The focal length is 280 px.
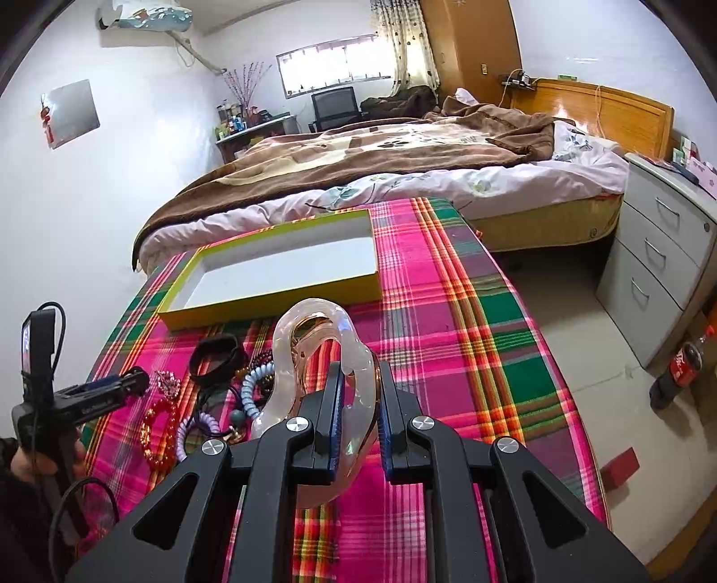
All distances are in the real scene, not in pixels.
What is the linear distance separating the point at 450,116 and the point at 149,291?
2.043 m

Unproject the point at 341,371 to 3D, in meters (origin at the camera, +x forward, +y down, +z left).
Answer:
(0.108, 0.028, 0.006)

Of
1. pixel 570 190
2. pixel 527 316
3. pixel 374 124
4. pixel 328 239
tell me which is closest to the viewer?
pixel 527 316

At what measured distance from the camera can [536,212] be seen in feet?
2.150

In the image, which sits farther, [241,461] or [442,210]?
[442,210]

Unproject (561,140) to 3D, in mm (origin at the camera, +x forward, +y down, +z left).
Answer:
(765, -674, -857)

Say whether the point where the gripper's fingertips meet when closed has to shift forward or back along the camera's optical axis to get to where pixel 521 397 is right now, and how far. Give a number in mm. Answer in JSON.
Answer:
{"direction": "forward", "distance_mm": 38}

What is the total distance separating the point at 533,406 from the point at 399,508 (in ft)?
0.380

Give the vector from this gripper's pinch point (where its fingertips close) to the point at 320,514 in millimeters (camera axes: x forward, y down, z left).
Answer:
(6, 98, 24)

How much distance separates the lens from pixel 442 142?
39.54 inches

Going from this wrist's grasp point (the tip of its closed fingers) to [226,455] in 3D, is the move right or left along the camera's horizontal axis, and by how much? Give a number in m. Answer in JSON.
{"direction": "left", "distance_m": 0.036}

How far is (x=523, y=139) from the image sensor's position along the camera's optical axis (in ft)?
2.749

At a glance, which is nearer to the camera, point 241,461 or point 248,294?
point 241,461

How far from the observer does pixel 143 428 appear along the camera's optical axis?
188 mm

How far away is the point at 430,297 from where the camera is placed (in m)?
0.264

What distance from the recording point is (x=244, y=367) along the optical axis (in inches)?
9.39

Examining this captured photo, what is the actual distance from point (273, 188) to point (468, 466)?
88.2cm

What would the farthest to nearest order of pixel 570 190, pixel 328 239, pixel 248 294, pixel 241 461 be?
pixel 570 190 > pixel 328 239 > pixel 248 294 > pixel 241 461

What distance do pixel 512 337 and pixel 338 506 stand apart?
189 mm

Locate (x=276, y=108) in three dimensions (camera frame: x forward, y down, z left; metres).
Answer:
(2.291, -2.015, 0.839)

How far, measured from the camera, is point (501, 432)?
0.501ft

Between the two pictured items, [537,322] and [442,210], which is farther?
[537,322]

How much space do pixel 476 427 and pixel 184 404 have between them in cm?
25.6

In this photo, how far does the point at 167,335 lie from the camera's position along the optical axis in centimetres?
30.2

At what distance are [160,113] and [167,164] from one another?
467 millimetres

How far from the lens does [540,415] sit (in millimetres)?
152

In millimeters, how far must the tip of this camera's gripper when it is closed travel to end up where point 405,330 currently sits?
118
